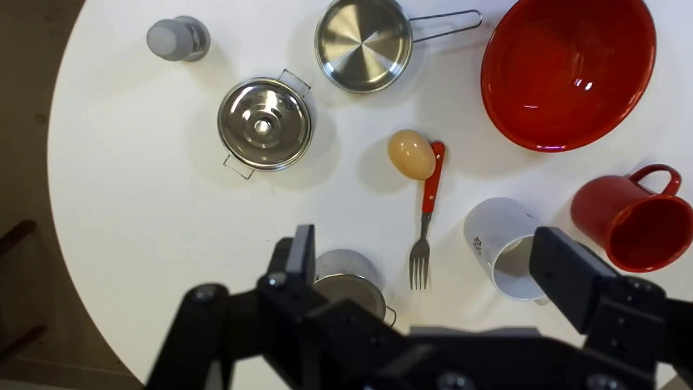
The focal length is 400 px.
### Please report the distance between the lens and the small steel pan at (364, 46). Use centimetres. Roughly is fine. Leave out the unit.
41

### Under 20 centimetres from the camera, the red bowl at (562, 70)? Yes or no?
No

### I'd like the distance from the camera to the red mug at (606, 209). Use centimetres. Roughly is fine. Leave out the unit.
43

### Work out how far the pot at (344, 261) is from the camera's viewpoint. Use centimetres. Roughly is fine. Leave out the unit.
49

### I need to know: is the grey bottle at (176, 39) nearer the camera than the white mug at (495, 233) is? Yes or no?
Yes

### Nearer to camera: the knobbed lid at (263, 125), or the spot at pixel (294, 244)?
spot at pixel (294, 244)

